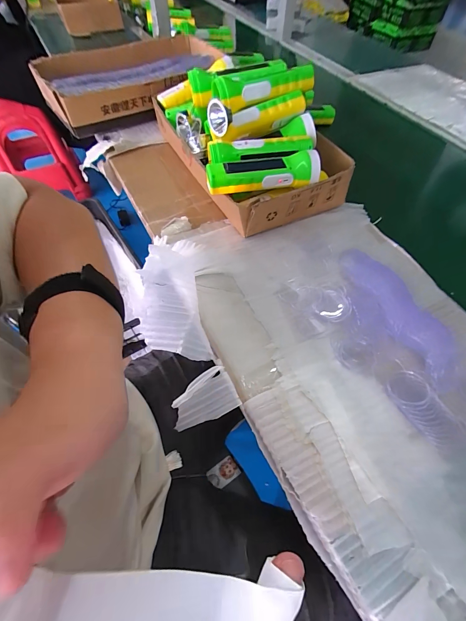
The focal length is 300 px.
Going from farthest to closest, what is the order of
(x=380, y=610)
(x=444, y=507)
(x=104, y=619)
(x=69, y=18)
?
(x=69, y=18), (x=444, y=507), (x=380, y=610), (x=104, y=619)

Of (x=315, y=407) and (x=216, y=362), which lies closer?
(x=315, y=407)

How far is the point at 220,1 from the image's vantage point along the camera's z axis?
1.355 metres

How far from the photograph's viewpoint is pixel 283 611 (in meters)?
0.107

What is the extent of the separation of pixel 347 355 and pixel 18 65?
5.270 feet

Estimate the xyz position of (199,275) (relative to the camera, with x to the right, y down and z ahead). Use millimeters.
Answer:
(-48, -46, 446)

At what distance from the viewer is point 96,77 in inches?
29.02

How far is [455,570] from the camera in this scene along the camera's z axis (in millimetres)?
235

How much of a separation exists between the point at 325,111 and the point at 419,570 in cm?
84.1

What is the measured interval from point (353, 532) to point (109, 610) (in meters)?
0.236

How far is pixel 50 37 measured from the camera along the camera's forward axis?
1.153 metres

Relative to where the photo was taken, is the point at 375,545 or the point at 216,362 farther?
the point at 216,362

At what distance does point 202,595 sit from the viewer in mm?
112

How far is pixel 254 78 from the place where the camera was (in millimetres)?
490

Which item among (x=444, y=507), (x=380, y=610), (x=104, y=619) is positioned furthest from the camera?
(x=444, y=507)

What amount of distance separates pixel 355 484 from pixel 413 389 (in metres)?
0.130

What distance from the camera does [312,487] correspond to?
0.926ft

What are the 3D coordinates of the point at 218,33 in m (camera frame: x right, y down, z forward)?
(-0.041, -0.869, 1.030)

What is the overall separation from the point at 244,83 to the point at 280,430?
1.648 feet

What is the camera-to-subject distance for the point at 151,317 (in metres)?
0.402

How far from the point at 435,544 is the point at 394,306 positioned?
26.3 centimetres

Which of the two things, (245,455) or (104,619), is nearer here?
(104,619)

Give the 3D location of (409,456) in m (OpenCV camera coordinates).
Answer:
(0.188, 0.158, 0.294)
